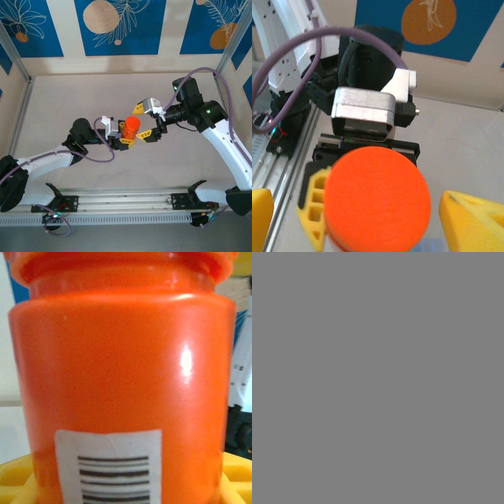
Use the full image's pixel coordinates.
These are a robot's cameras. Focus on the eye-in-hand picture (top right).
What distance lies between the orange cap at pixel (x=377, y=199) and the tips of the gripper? 0.4 inches
